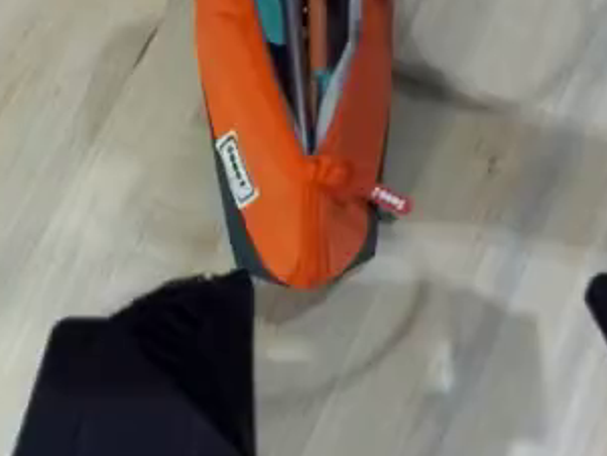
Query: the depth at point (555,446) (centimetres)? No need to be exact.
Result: 40 centimetres
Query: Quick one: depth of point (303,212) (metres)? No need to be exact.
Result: 0.33 metres
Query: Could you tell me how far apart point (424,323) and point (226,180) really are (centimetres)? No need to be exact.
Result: 13 centimetres
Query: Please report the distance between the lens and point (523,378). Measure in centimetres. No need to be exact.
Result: 40 centimetres
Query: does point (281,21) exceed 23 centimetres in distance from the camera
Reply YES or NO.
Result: YES
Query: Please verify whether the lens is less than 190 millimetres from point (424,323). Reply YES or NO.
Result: NO
